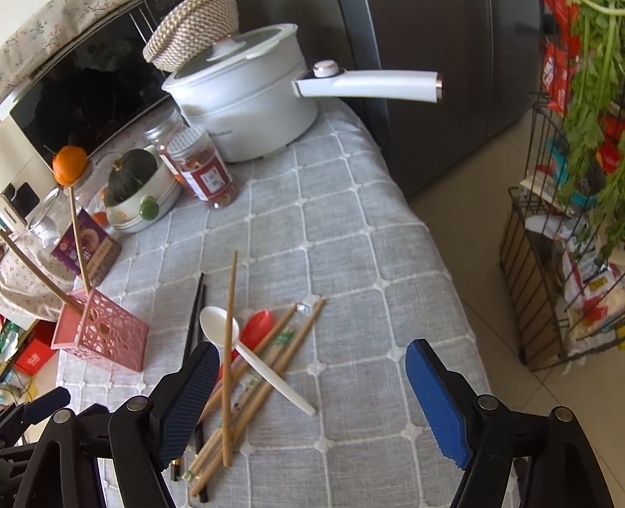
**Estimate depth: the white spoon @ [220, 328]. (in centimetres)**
roughly 29.4 cm

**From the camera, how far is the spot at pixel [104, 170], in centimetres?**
roughly 48.1 cm

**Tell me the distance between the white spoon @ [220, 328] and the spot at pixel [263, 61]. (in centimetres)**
roughly 34.8 cm

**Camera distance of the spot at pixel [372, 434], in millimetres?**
roughly 201 mm

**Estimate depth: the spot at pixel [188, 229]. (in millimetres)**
roughly 408 mm

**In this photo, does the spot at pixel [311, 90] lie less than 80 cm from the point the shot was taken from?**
yes

